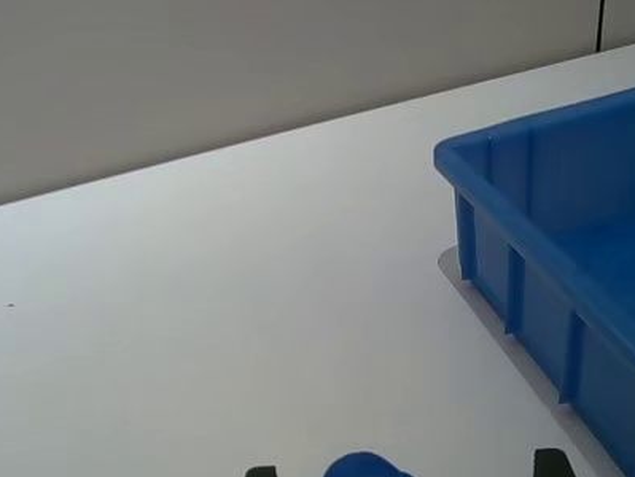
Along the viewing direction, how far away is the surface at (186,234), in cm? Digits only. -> 39.7
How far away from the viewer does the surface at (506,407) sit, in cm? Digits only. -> 25.6
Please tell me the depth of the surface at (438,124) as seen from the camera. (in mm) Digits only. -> 475
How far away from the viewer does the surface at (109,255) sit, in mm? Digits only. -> 390
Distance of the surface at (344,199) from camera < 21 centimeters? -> No
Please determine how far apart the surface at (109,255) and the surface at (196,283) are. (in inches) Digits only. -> 2.7
